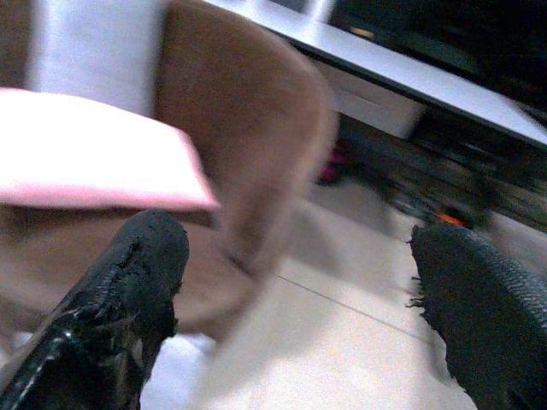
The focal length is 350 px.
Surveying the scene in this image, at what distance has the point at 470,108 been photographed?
3.310 feet

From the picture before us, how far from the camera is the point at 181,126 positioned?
2.945 ft

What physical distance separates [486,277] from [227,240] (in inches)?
24.73

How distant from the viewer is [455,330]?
7.9 centimetres

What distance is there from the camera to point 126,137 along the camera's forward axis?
0.68 m

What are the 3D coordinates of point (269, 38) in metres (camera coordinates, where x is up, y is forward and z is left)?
(0.399, 0.865, 0.007)

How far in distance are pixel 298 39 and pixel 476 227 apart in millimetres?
867

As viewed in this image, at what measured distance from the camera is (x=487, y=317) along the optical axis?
0.231 ft

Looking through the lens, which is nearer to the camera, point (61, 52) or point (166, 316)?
point (166, 316)

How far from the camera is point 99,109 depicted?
2.263 ft

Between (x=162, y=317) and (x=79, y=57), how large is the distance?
2.714 ft

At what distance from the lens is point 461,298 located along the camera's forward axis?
7.7 cm

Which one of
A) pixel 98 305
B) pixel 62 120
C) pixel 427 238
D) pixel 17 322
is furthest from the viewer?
pixel 62 120

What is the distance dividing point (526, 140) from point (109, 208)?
1.06 meters

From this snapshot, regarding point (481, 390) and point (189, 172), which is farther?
point (189, 172)

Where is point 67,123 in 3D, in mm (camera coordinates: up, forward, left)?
(138, 627, 366)

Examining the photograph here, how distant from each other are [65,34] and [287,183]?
557 mm

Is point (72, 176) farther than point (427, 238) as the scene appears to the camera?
Yes

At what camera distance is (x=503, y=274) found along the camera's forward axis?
0.07 m

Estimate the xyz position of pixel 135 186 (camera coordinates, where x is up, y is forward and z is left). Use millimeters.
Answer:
(25, 630, 246)

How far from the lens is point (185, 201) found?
684 millimetres

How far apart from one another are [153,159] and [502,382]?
683 mm

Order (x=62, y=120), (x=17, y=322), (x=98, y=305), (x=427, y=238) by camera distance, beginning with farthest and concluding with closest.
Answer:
(x=62, y=120) > (x=17, y=322) > (x=427, y=238) > (x=98, y=305)
